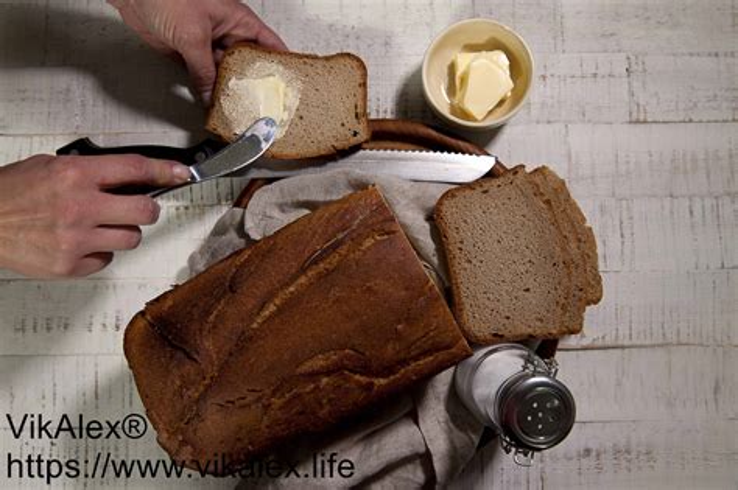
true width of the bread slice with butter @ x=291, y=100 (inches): 3.1
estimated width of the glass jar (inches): 2.2
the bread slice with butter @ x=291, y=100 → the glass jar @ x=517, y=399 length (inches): 11.7
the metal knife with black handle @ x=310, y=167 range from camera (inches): 34.9
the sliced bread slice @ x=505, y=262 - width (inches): 3.4
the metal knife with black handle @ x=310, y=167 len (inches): 12.5
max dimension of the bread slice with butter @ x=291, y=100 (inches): 4.5
